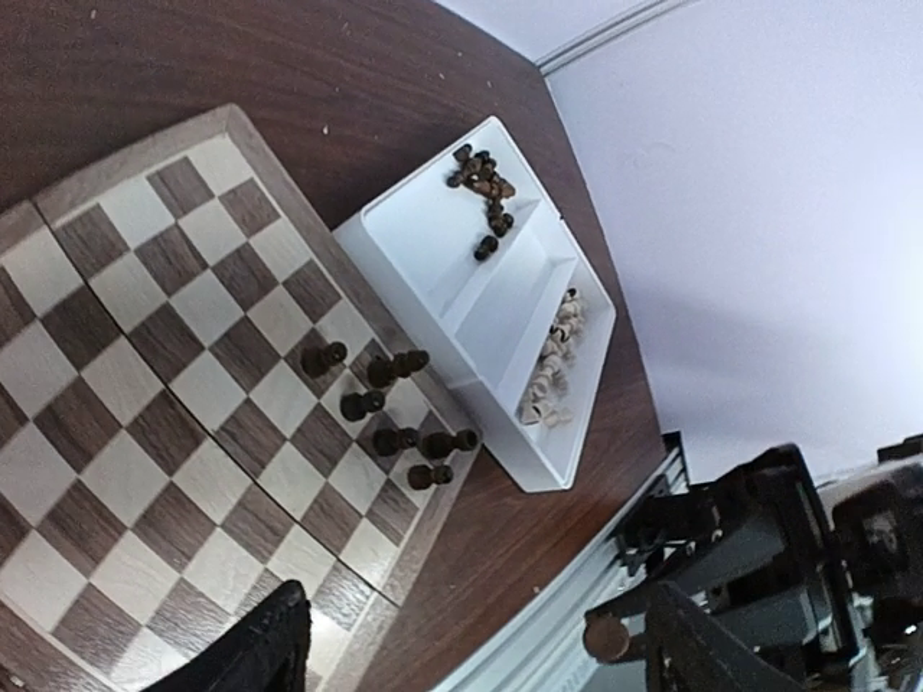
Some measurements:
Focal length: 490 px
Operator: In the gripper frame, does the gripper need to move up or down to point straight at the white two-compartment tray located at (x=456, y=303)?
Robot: Move down.
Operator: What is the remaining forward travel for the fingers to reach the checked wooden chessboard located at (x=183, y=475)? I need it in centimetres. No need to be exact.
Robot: 8 cm in the pointing direction.
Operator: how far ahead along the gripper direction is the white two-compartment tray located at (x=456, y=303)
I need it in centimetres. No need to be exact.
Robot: Roughly 31 cm ahead of the tips.
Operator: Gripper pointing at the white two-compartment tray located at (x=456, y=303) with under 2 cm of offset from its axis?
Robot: No.
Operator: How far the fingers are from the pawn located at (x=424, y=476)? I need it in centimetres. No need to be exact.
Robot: It's 19 cm.
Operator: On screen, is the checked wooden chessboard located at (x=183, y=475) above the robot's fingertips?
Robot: Yes.
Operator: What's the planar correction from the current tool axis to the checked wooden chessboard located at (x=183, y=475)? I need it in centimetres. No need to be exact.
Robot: Move 13 cm left and 4 cm down.
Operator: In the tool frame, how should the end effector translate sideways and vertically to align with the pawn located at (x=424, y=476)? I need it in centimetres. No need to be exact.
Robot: The gripper should go 3 cm left and 9 cm down.
